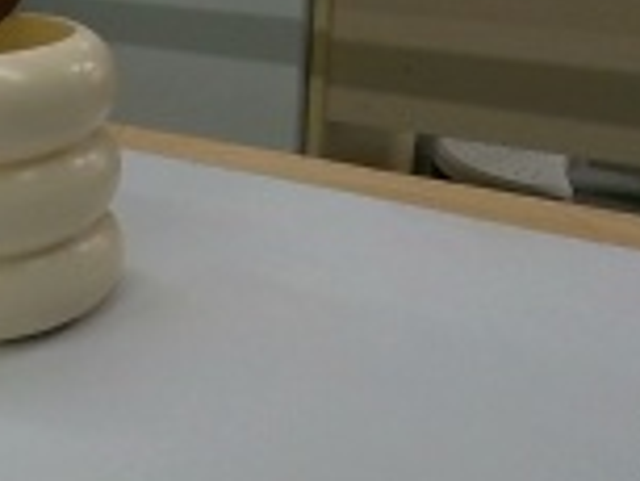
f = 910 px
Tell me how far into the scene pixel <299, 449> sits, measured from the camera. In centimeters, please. 27.0 centimeters
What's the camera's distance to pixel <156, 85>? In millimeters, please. 1694 millimeters
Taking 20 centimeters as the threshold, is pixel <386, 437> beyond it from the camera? yes
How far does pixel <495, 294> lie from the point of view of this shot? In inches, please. 14.7 inches
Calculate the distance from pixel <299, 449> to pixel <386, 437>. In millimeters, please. 28 millimeters
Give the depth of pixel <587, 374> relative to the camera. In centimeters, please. 32.2 centimeters
